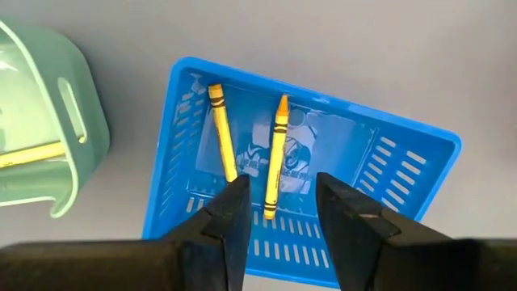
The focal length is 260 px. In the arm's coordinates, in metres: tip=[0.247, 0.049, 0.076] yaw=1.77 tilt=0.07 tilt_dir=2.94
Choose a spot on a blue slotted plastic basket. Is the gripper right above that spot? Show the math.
Blue slotted plastic basket: at (404, 162)
Going straight down, the gripper lands at: (273, 142)
Offset right in the image ≈ 0.081 m
Offset up in the image ≈ -0.009 m
Image right, in the arm's axes = (cos(yaw), sin(yaw)) = (cos(1.77), sin(1.77)) = (-0.198, 0.980)
Image up, in the arm's axes = (-sin(yaw), cos(yaw)) = (-0.980, -0.198)
Move = offset right * image right + offset up * image up = 0.081 * (-0.198, 0.980) + (-0.009) * (-0.980, -0.198) = (-0.007, 0.081) m
New position = tip + move = (0.247, 0.049) + (-0.007, 0.081) = (0.240, 0.130) m
Length of the move = sqrt((-0.007)^2 + 0.081^2) = 0.081 m
Lined up (within 0.02 m)? 0.081 >= 0.02, so no
